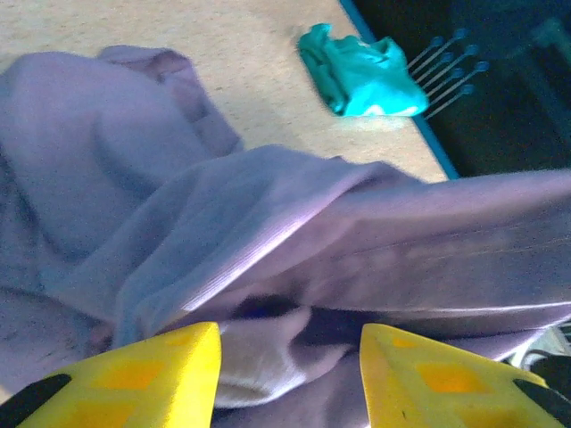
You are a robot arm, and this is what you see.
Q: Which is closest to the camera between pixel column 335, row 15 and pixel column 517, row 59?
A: Pixel column 517, row 59
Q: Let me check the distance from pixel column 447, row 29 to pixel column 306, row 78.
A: 31.9 centimeters
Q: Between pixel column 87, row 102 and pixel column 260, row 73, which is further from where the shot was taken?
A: Pixel column 260, row 73
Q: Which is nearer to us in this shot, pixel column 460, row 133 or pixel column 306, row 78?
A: Pixel column 306, row 78
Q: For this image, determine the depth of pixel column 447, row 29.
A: 63.9 centimeters
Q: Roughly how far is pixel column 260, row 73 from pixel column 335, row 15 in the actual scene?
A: 30.0 centimeters
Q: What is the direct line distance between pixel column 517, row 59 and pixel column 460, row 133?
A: 14.8 centimeters
